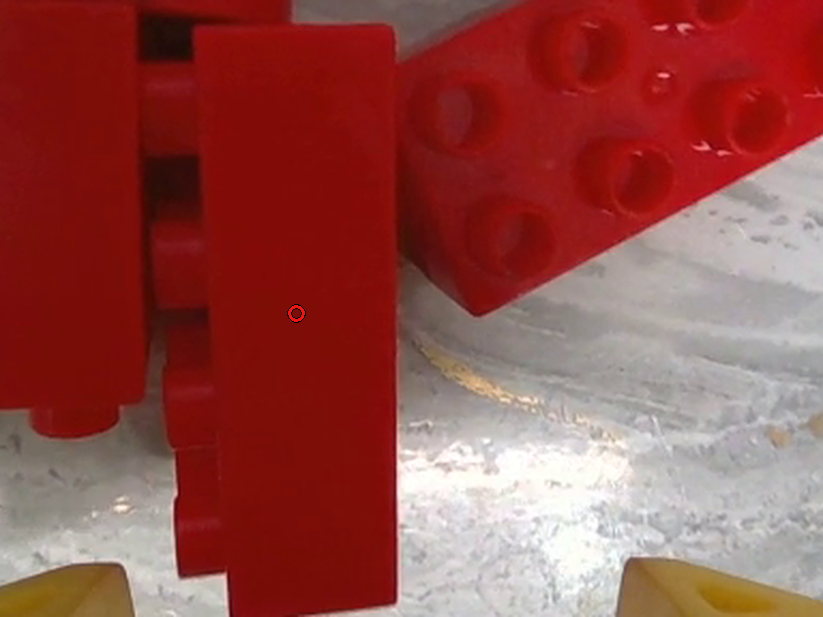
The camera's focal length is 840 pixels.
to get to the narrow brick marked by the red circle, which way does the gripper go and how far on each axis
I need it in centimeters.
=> left 0.8; up 3.3; forward 0.6
